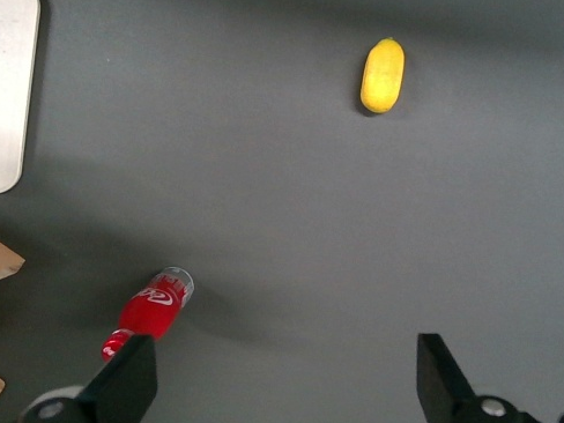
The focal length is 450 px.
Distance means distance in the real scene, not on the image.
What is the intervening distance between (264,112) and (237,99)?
0.037 metres

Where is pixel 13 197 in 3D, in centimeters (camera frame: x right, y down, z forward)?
(-34.7, -1.9, 59.5)

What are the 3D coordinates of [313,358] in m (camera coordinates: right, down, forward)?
(0.045, 0.202, 0.620)

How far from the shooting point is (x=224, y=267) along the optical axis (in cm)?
60.2

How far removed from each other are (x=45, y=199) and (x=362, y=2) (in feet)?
1.571

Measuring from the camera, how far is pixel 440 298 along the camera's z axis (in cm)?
60.1

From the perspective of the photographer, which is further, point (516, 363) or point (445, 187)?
point (516, 363)

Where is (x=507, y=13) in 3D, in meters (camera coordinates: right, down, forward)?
(0.290, -0.254, 0.539)

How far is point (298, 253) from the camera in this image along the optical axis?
0.596 meters

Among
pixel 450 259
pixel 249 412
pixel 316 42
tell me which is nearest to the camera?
pixel 316 42

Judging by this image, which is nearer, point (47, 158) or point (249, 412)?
point (47, 158)

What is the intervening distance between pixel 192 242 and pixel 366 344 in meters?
0.275

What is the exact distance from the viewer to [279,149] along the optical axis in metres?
0.574

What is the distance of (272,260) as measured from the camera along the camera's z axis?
599 mm

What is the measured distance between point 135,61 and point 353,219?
0.342m

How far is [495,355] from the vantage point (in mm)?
613

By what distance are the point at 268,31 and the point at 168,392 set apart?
502 mm

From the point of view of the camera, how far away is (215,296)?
609 mm

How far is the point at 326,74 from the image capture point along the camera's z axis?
1.829 ft

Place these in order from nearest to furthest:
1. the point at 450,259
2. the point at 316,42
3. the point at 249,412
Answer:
the point at 316,42 → the point at 450,259 → the point at 249,412

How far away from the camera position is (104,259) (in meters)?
0.606

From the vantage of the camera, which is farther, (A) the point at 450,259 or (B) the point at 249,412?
(B) the point at 249,412

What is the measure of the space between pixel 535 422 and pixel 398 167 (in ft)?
1.628
